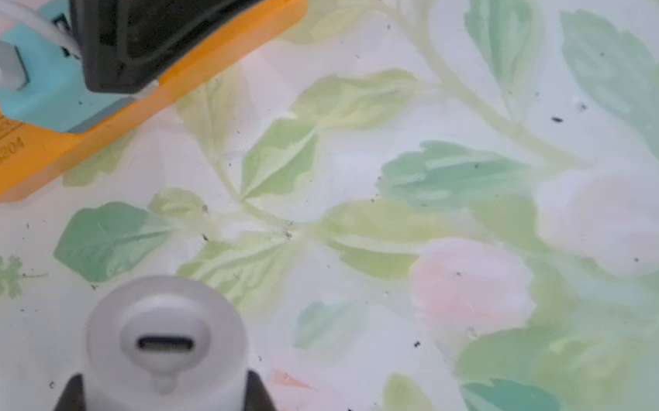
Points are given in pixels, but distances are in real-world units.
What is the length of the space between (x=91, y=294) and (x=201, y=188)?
6.7cm

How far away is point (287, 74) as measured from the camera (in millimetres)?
210

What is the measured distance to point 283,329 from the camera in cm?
22.0

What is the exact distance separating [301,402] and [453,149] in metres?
0.107

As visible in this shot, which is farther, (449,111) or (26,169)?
(449,111)

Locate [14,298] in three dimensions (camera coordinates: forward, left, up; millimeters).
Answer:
(220, 142, -42)

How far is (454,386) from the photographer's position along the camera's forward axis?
22.1 cm

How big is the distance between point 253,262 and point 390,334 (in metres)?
0.055

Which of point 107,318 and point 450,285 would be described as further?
point 450,285

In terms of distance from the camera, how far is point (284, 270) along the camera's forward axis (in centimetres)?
21.8

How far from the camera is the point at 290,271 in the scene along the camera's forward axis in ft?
0.715

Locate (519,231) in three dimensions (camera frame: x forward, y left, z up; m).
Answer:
(0.216, -0.062, -0.006)

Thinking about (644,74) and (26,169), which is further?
(644,74)

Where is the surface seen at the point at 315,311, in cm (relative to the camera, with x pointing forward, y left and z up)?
(21.9, 0.8, -3.7)

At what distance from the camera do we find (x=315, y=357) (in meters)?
0.221

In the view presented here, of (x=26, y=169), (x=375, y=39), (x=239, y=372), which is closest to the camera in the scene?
(x=239, y=372)

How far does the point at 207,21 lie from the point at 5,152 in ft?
0.389

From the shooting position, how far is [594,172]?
214 millimetres

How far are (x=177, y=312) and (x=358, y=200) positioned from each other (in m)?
0.138

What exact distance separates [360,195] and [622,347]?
0.093m

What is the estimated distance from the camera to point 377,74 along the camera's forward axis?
0.211 m

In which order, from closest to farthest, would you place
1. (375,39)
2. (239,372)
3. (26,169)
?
(239,372), (26,169), (375,39)

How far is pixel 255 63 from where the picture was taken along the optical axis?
0.688 feet
